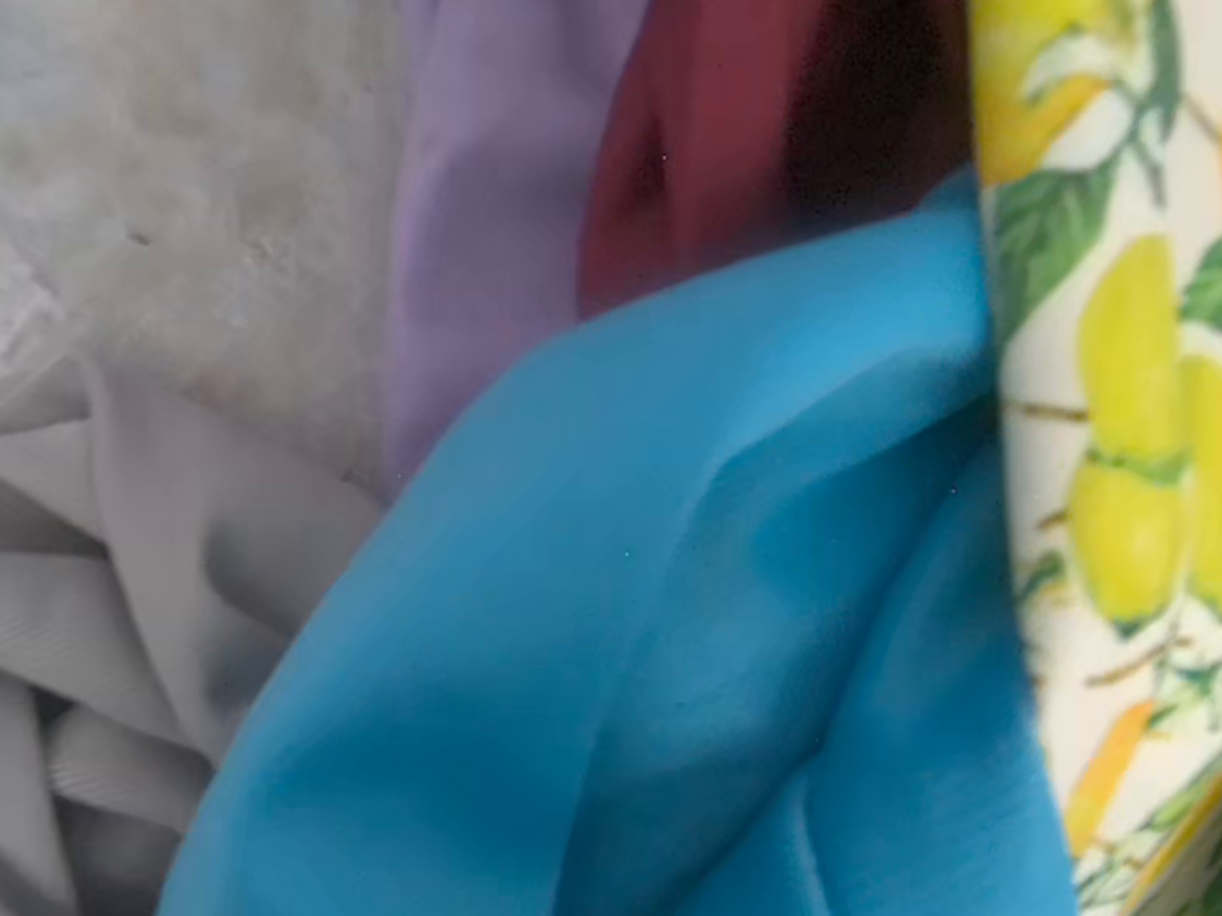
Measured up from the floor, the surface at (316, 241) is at 0 centimeters.
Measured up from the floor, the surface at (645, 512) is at 9 centimeters.
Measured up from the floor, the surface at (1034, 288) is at 10 centimeters.
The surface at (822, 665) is 7 centimeters above the floor.
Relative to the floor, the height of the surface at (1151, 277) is 10 centimeters.
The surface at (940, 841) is 9 centimeters above the floor.
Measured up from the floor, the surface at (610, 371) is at 9 centimeters.
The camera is 17 centimeters above the floor.
